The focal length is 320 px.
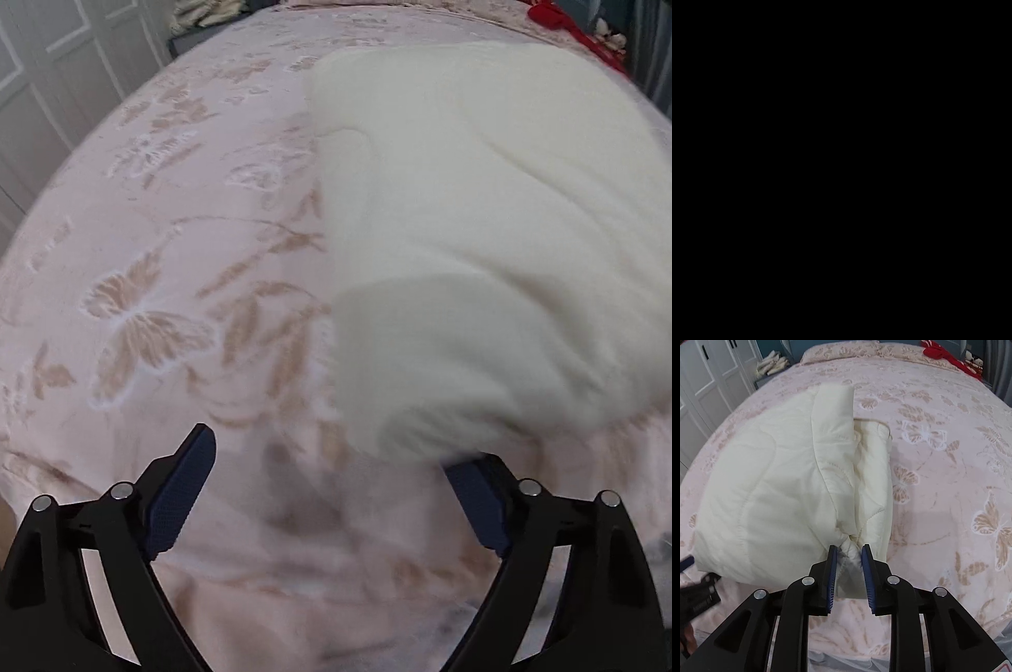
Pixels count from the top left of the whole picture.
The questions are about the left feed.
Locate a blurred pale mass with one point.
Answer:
[503,248]

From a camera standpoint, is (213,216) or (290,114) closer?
(213,216)

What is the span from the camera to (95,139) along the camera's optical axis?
0.340 metres

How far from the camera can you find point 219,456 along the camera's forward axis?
14.5cm

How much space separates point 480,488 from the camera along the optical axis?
79mm

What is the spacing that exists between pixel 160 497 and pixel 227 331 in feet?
0.384

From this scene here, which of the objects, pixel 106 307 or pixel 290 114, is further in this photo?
pixel 290 114

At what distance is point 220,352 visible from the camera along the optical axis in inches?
6.67

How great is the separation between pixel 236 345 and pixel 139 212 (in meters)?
0.180

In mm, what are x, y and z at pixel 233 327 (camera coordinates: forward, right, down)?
(176, -59, -5)

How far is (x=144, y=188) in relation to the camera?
24.9 cm

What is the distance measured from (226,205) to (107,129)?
1.314 ft

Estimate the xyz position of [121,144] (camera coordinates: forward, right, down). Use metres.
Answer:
(0.307, -0.294, -0.267)

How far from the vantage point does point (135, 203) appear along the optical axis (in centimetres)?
24.0

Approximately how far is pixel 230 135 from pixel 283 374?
0.896 feet

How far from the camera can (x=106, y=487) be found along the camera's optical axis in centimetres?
13.3

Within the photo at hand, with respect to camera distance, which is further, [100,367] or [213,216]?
[213,216]

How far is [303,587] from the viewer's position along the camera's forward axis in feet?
0.384
